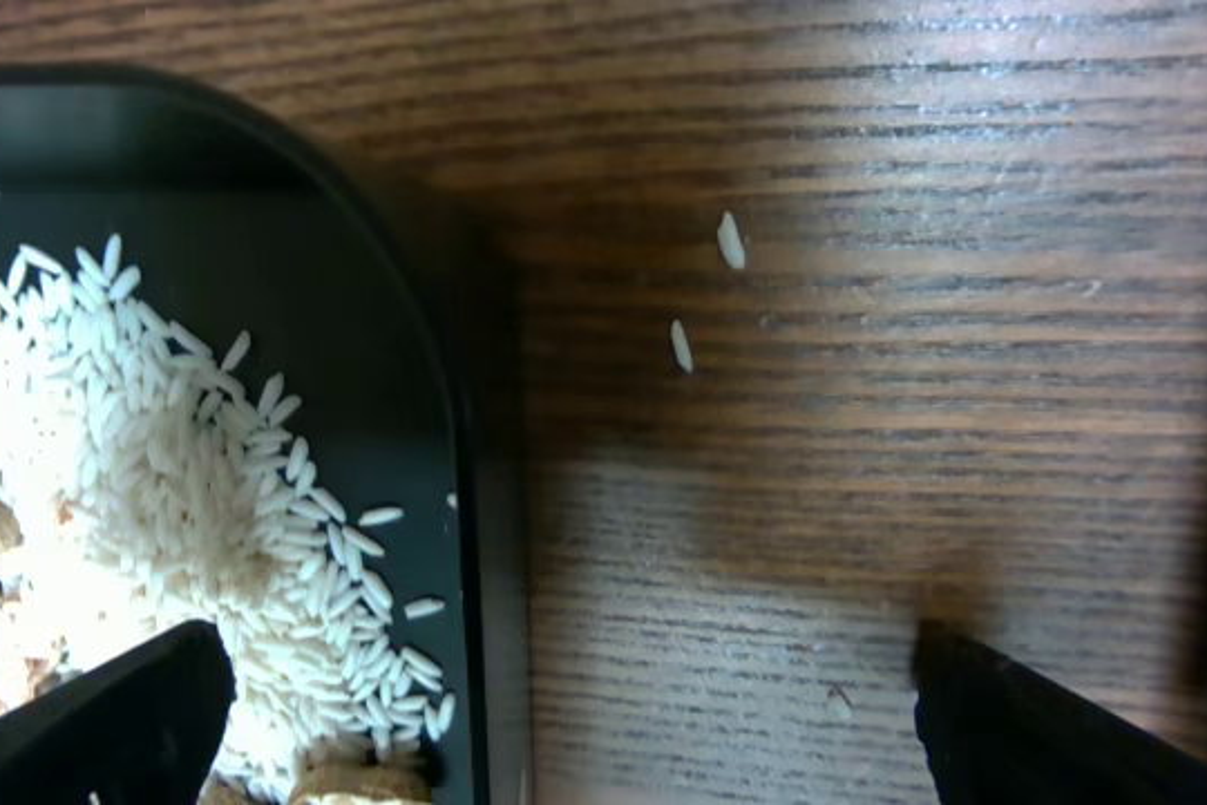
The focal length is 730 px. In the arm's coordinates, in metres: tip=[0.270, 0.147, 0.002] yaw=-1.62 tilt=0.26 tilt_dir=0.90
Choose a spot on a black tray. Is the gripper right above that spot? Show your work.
Black tray: pixel (195, 188)
Where the gripper would land: (587, 613)
Gap right in the image ~ -0.055 m
Gap up in the image ~ 0.059 m
Image right, in the arm's axes = (cos(yaw), sin(yaw)) = (cos(-1.62), sin(-1.62)) = (-0.049, -0.999)
Image up, in the arm's axes = (-sin(yaw), cos(yaw)) = (0.999, -0.049)
Move = gap right * image right + gap up * image up = -0.055 * (-0.049, -0.999) + 0.059 * (0.999, -0.049) = (0.062, 0.052) m
New position = tip + move = (0.270, 0.147) + (0.062, 0.052) = (0.332, 0.199) m
Distance to move = sqrt(0.062**2 + 0.052**2) = 0.081 m
Lined up (within 0.02 m)? 0.081 >= 0.02, so no
